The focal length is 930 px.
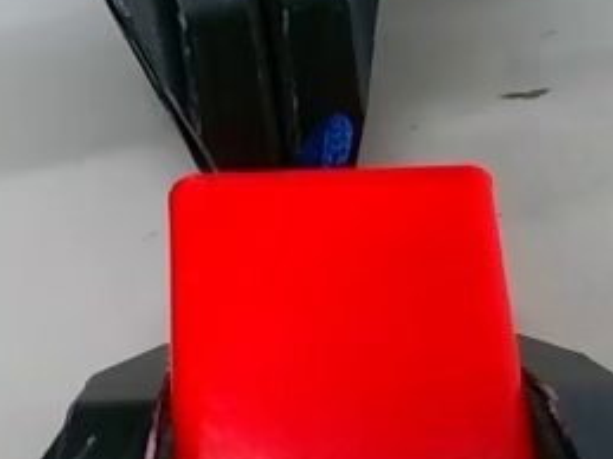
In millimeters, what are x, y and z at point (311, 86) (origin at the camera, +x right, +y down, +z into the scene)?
(0, -15, 100)

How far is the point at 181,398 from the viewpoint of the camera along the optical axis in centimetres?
7.5

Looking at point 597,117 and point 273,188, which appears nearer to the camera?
point 273,188

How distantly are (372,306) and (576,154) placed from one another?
0.167 ft

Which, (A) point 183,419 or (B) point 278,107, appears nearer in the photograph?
(A) point 183,419

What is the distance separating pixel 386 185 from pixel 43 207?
0.179 ft

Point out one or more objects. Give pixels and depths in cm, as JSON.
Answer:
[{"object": "red block", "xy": [346, 341], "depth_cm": 7.7}]

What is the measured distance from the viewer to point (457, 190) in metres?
0.08

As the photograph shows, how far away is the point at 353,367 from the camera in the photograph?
7.6 cm

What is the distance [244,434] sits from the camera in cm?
7.3

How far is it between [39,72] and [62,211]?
0.085 ft

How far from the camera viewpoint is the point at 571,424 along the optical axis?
7.3cm

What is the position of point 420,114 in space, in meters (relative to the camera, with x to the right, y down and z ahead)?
(0.014, -0.014, 0.122)

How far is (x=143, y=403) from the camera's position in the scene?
7.7 cm

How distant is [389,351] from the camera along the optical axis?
76 mm

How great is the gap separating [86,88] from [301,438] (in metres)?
0.07

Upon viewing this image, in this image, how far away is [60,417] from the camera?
0.338ft

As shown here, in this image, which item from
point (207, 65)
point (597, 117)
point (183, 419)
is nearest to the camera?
point (183, 419)
